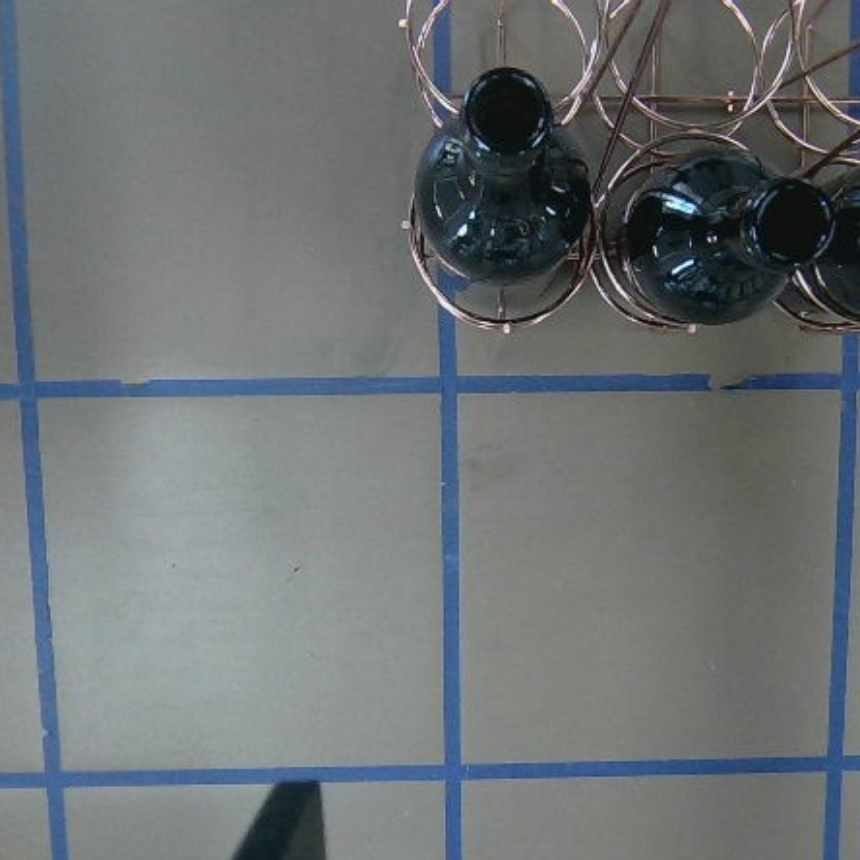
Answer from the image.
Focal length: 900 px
### What side-to-side motion aligns the claw with the bottle at (504,194)?
2.0 cm to the left

### For alignment with the bottle at (504,194), how much vertical motion in the tool frame does the gripper need?
1: 14.1 cm down 2: 14.1 cm up
2: 14.1 cm up

### How far forward until the jaws are level with the bottle at (504,194)?
1: 44.2 cm 2: 69.3 cm 3: 28.2 cm 4: 18.0 cm
4: 18.0 cm

